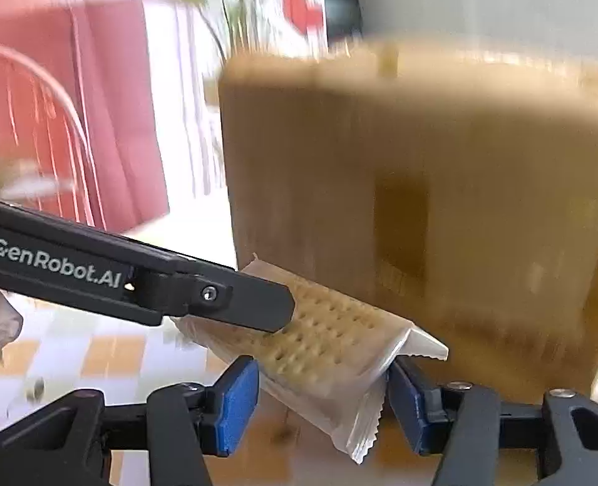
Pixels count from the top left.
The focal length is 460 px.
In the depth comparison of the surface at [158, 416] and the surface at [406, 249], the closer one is the surface at [158, 416].
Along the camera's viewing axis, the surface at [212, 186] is 740 mm out.
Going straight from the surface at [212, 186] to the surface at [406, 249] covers 552 mm.
